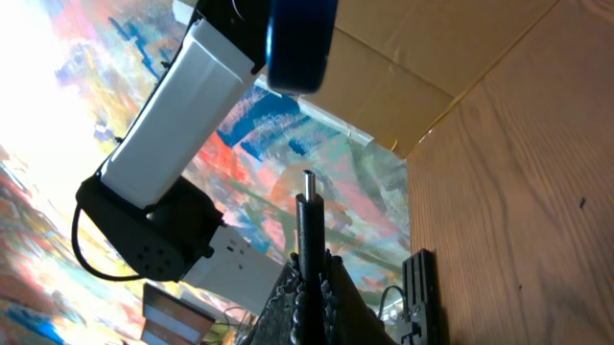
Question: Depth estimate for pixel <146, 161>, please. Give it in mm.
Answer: Approximately 273 mm.

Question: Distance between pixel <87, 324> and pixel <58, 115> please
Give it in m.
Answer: About 2.462 m apart.

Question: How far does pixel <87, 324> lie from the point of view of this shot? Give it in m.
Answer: Roughly 2.722 m.

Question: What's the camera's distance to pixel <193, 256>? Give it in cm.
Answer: I'd say 32.2 cm.

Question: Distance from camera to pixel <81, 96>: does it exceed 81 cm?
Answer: Yes

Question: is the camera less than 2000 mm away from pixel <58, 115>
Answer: Yes

